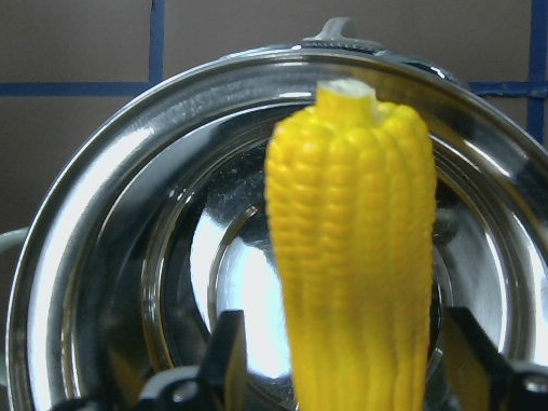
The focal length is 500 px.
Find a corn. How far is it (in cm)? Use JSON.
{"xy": [351, 173], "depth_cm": 14.5}
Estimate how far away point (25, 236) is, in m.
0.219
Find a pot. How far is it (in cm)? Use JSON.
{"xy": [147, 243], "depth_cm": 24.9}
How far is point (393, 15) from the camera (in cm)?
31.2
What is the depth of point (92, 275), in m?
0.217
